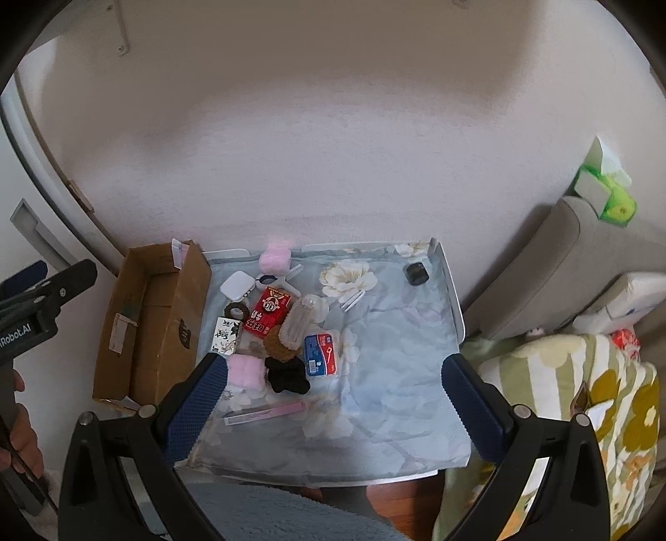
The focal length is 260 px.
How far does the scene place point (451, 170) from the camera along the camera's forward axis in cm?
30.5

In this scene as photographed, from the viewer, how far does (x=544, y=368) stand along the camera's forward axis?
441 millimetres

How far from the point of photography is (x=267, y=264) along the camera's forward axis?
441 mm

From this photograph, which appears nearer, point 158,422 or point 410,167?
point 158,422

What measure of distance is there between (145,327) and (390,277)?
1.643ft

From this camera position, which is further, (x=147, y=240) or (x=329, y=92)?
(x=147, y=240)

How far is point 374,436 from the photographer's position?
328 millimetres

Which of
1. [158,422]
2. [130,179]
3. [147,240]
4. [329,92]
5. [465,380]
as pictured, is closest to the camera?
[158,422]

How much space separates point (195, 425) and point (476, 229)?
480 mm

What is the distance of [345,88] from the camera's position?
215 millimetres

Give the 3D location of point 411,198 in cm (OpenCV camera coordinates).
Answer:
(11.9, -12.4, 35.6)

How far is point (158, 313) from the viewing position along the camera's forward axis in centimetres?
43.3

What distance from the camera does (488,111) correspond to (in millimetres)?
220

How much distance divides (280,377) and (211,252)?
0.28 meters

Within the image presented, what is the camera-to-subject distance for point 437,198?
1.157ft

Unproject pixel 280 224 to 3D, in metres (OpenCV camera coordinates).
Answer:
(-0.084, -0.094, 0.413)

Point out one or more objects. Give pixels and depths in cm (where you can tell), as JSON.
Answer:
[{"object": "clear brush", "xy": [301, 323]}, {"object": "pale blue flower cloth", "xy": [395, 341], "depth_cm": 40.1}, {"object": "red carton", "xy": [268, 312], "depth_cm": 40.9}, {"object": "small black pot", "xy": [416, 274], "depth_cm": 43.8}, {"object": "pink fluffy roll", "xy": [245, 371], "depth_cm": 35.1}, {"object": "pink fluffy ball", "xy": [274, 256], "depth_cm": 44.1}]

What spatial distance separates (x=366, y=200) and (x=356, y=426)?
1.106 feet
